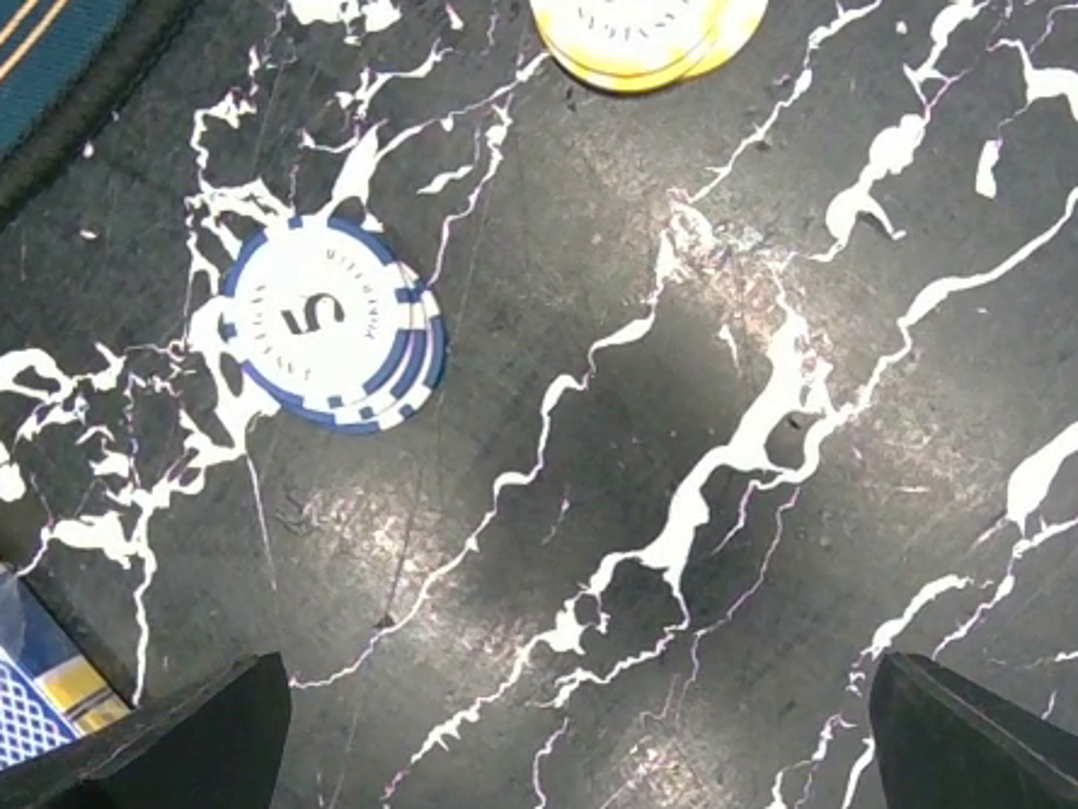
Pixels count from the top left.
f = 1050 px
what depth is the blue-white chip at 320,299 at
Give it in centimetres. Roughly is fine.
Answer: roughly 22 cm
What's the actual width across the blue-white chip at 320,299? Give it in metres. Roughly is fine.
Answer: roughly 0.04 m
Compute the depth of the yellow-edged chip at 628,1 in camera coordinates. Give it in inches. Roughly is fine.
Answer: roughly 8 in
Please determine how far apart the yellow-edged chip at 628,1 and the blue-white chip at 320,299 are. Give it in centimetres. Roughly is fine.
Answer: roughly 9 cm
